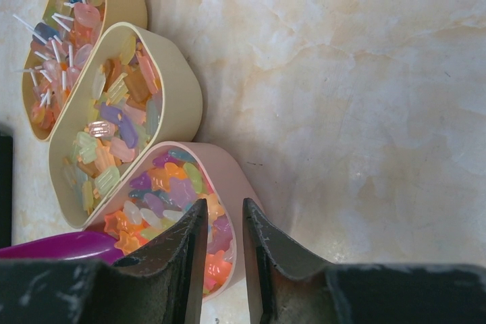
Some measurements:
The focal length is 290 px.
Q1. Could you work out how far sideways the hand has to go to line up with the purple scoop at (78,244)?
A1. Left 5.0 in

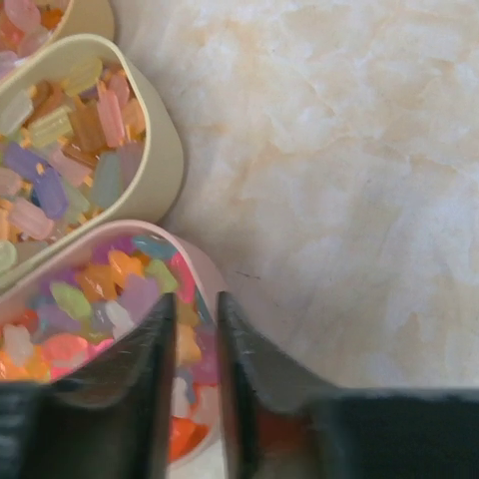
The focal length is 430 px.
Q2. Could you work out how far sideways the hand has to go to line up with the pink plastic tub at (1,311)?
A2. Left 3.9 in

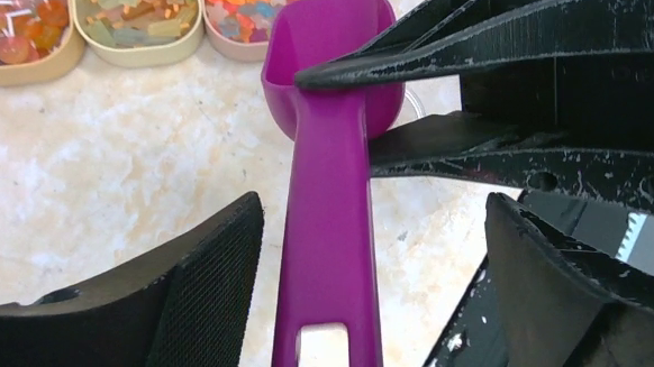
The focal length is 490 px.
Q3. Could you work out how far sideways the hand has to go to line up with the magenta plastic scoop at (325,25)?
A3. Left 0.9 in

